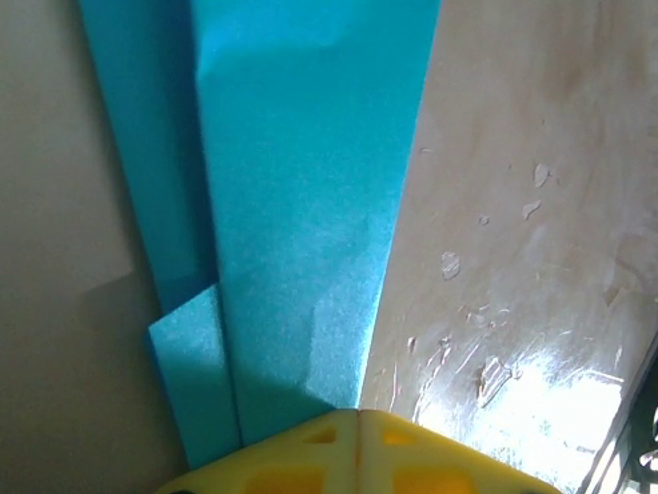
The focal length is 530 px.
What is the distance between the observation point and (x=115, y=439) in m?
0.067

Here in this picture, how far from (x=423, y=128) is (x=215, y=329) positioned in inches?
2.25

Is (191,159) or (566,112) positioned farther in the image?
(566,112)

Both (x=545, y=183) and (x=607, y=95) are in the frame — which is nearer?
(x=545, y=183)

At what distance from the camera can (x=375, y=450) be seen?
0.075 metres

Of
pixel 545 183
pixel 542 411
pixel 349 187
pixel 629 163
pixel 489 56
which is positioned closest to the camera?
pixel 349 187

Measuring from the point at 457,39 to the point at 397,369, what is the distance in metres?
0.069

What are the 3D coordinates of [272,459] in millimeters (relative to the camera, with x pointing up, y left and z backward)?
(-30, 8, -73)

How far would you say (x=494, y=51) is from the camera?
11.6cm

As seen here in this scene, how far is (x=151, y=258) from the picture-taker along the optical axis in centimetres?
6.5

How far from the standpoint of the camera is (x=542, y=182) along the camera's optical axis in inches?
5.68

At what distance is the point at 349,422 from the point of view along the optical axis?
8.4 cm

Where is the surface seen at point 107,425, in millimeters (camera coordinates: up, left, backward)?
(-22, 27, -66)

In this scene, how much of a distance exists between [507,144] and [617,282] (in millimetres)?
120

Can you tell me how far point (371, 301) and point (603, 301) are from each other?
153 mm

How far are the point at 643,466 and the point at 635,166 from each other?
176mm

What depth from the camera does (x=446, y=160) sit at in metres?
0.109

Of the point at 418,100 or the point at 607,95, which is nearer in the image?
the point at 418,100

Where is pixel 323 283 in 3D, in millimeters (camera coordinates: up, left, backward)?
(-6, 1, -79)

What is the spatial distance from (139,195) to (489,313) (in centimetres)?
9.7

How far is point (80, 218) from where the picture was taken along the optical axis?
60mm

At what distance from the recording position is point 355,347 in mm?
87

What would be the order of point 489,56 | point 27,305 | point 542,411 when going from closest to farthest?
point 27,305 < point 489,56 < point 542,411
